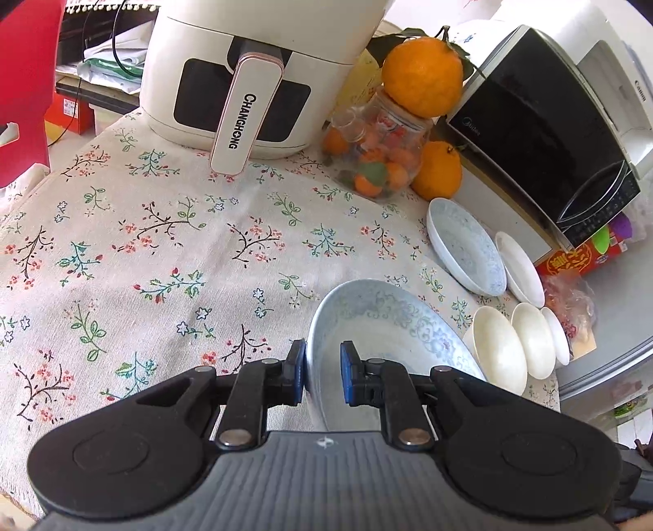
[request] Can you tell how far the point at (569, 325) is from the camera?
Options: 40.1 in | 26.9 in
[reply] 26.9 in
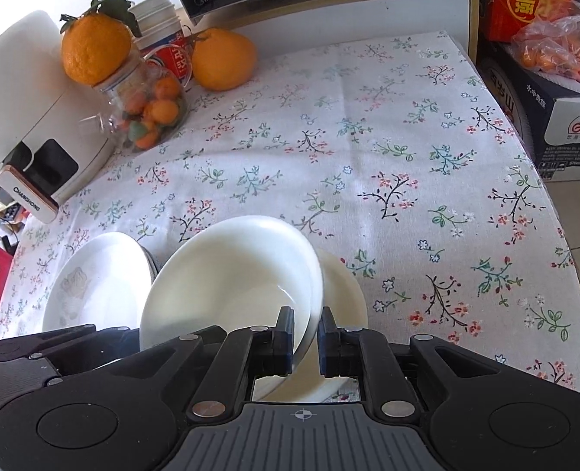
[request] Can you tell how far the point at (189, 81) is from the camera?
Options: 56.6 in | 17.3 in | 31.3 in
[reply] 17.3 in
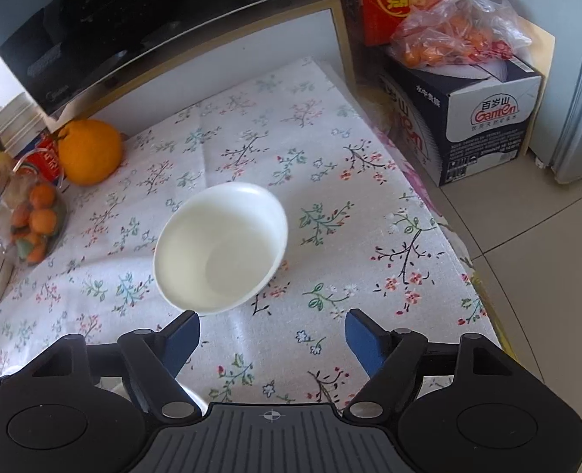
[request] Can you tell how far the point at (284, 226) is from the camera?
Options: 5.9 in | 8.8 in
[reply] 8.8 in
